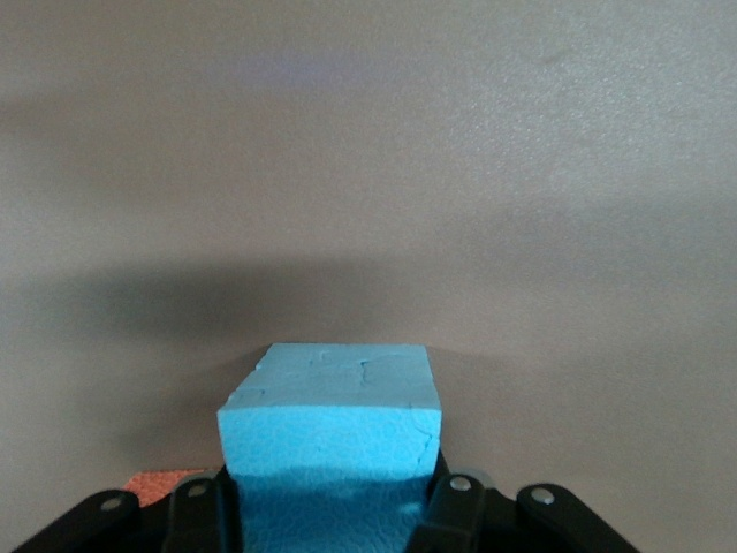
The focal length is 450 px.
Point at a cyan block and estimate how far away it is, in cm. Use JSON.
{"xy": [331, 426], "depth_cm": 10.9}
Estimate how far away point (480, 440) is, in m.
0.18
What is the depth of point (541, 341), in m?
0.17
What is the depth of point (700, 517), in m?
0.18
